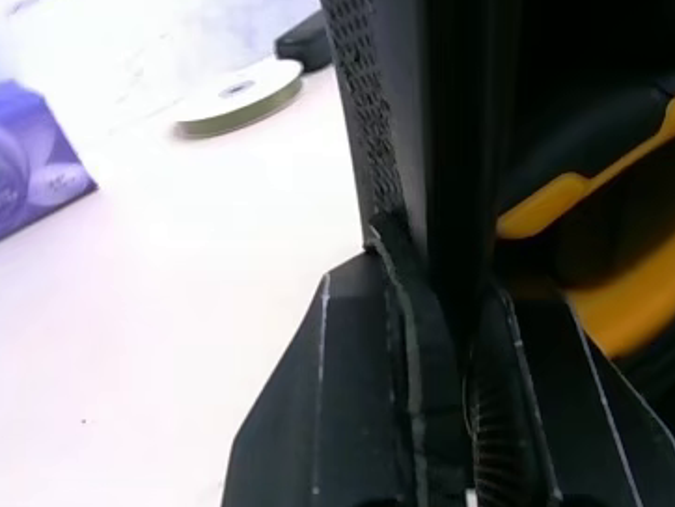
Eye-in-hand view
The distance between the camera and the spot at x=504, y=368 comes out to 6.5cm.
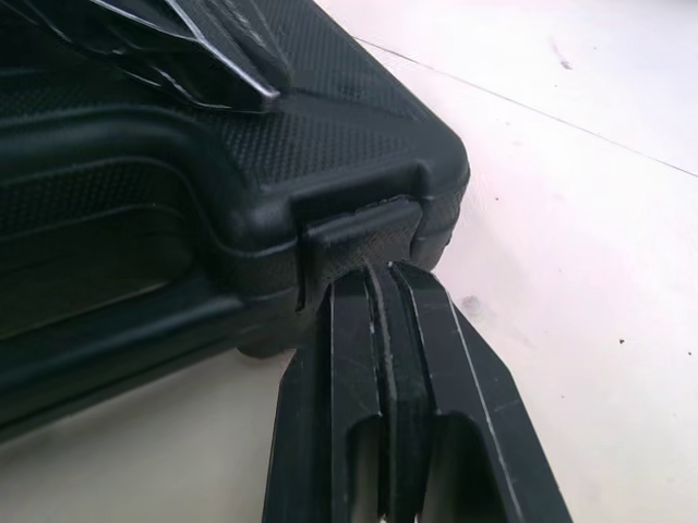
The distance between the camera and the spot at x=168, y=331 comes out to 7.7cm.
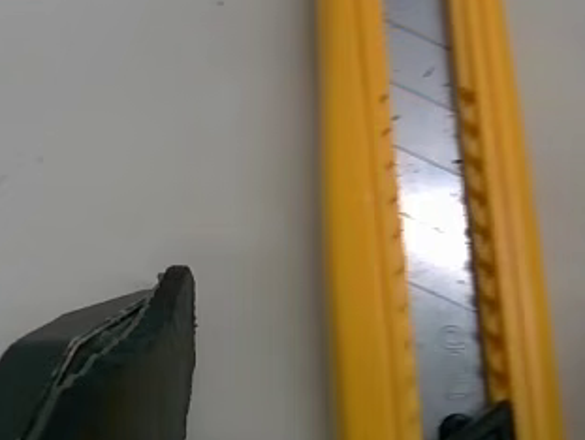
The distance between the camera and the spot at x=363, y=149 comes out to 10.1cm.
